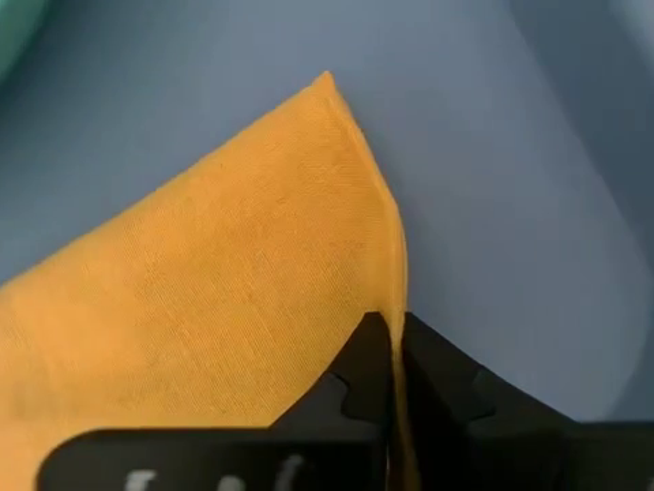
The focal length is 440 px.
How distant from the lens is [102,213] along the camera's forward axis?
0.12 m

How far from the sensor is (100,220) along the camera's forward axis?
125 mm

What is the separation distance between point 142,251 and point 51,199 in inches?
1.27

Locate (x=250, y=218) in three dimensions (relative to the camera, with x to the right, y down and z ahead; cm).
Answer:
(-2.0, -0.7, 11.7)

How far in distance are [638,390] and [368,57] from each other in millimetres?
111

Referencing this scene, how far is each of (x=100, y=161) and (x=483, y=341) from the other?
116 mm

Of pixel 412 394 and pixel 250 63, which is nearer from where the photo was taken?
pixel 412 394

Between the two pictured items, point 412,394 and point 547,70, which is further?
point 547,70

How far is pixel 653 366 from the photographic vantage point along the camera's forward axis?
108 millimetres

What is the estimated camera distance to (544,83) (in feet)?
0.34

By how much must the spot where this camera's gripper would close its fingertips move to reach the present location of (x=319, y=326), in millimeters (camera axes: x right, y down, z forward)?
(-16, 1, 7)

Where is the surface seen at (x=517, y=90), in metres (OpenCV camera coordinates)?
(0.048, -0.039, 0.110)

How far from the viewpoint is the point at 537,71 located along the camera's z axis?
10.5 centimetres

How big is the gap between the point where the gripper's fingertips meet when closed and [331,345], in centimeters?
1.6

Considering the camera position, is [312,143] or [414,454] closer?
[414,454]

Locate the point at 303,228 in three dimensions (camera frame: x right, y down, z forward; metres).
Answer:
(-0.006, -0.004, 0.116)

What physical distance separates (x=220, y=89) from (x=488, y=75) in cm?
7.0

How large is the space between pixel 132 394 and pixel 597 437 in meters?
0.11

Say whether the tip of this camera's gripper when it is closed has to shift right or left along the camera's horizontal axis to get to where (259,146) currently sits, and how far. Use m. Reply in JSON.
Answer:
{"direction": "left", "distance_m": 0.032}

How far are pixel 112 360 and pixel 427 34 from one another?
0.388ft

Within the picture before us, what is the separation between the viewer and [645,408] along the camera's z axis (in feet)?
0.35

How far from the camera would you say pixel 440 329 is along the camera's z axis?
119 millimetres

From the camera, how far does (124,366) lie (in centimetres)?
11.8

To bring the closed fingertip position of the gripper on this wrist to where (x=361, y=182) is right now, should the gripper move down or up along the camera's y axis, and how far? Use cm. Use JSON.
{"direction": "up", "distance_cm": 3.7}

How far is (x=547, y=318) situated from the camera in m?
0.12
